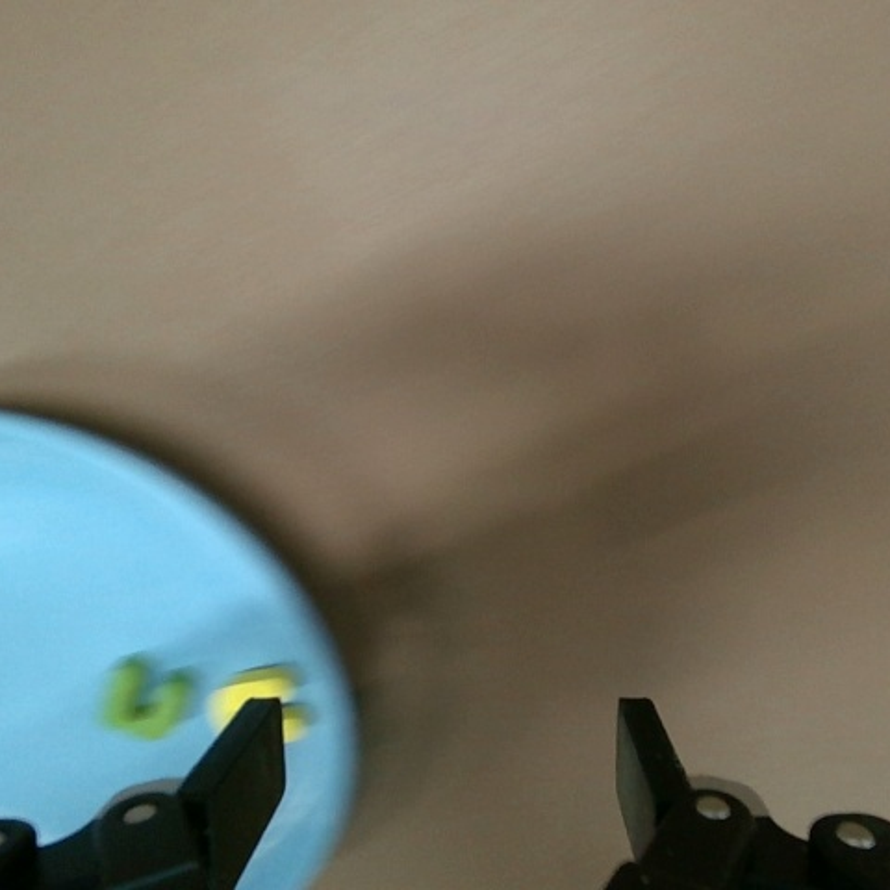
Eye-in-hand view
The z-distance from the camera to the blue plate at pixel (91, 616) is 9 inches.
Measured left/right from the fingertips, the blue plate sits 4 inches left.
